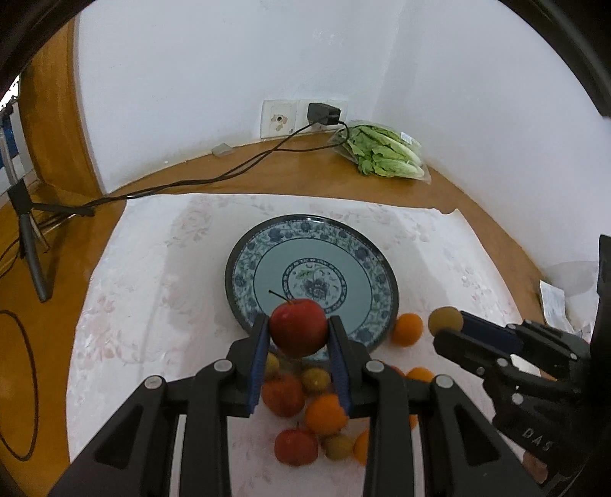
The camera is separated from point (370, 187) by 15.8 in.
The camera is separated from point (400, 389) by 2.5 in.
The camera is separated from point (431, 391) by 2.5 in.
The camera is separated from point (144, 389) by 2.4 in.
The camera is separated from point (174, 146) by 13.2 in.
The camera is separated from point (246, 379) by 2.9 in.
